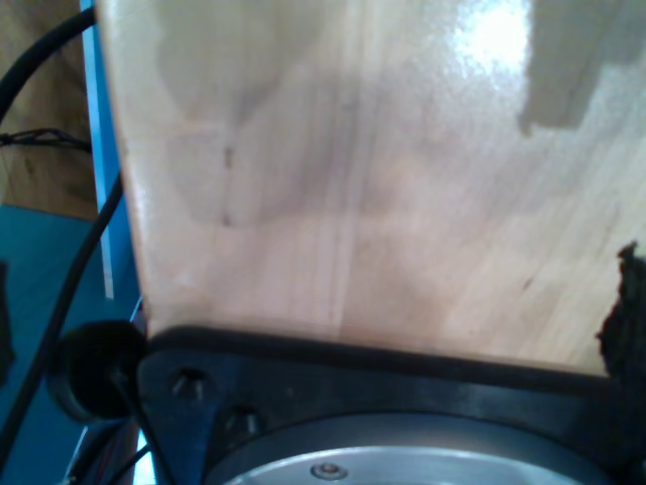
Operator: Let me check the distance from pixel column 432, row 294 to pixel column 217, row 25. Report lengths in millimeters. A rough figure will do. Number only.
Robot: 67
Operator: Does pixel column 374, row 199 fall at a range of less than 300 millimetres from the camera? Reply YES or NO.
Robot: YES
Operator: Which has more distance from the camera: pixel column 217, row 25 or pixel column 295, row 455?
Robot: pixel column 295, row 455
